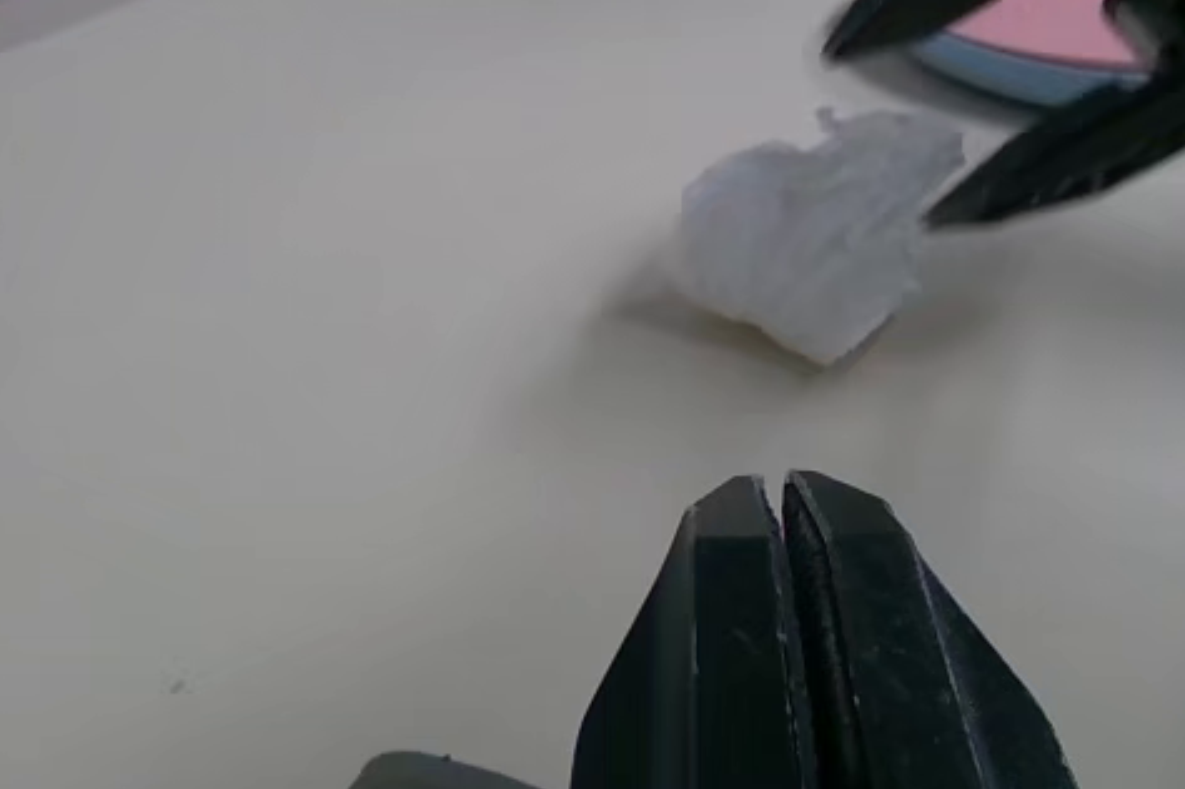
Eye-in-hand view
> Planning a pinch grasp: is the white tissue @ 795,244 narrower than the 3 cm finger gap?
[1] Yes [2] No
2
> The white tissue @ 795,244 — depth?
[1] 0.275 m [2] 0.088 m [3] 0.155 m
1
